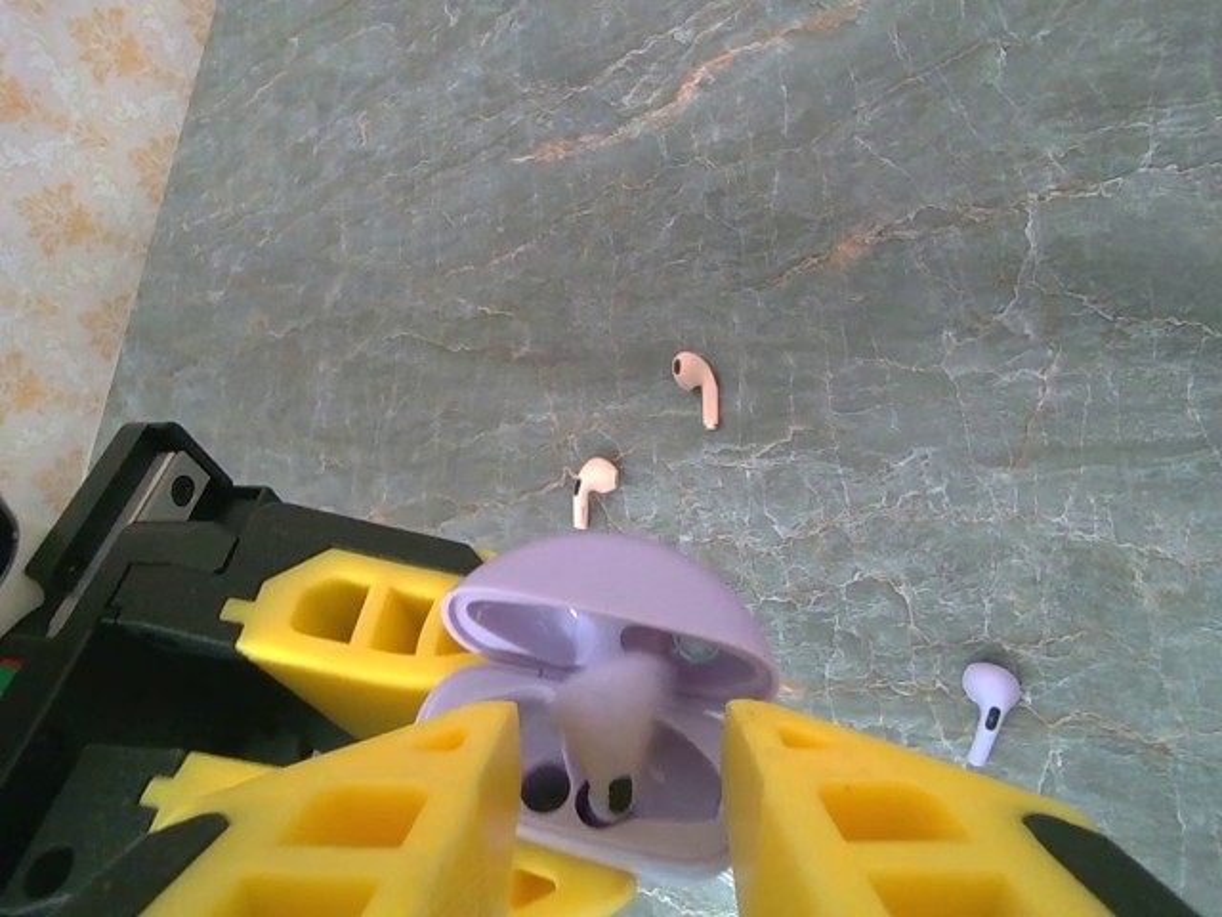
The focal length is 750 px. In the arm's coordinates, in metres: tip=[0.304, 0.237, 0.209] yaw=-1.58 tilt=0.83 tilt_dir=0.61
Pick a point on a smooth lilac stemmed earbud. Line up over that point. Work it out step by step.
Smooth lilac stemmed earbud: pixel (611, 709)
Spot straight below the gripper: (665, 720)
Gap right in the picture ≈ -0.007 m
Gap up in the picture ≈ 0.001 m
Picture right, in the arm's axes = (cos(yaw), sin(yaw)) = (cos(-1.58), sin(-1.58)) = (-0.009, -1.000)
Picture up, in the arm's axes = (-sin(yaw), cos(yaw)) = (1.000, -0.009)
Move = gap right × picture right + gap up × picture up = -0.007 × (-0.009, -1.000) + 0.001 × (1.000, -0.009) = (0.001, 0.007) m
Target = tip + move = (0.304, 0.237) + (0.001, 0.007) = (0.305, 0.244) m
Distance to move = √(0.001² + 0.007²) = 0.007 m
Lined up to begin with (within 0.02 m)? 0.007 < 0.02, so yes
